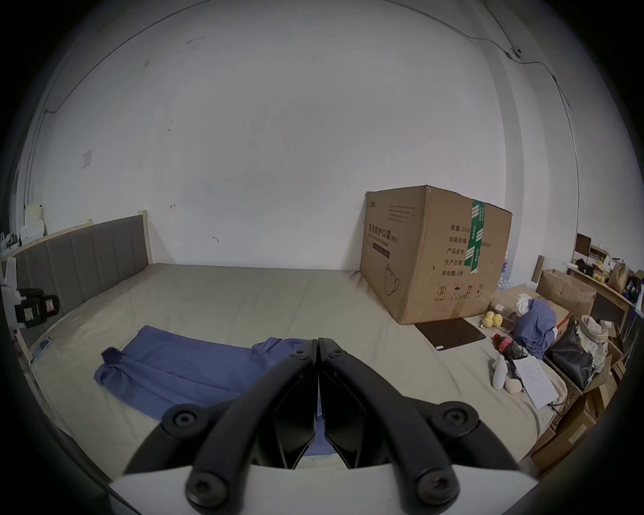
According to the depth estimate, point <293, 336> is 0.549 m from the camera.
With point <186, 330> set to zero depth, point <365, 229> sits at 0.620 m.
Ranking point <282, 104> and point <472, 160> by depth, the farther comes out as point <472, 160>.
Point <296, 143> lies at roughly 0.969 m from the camera.
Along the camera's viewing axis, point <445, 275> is 0.593 m out.
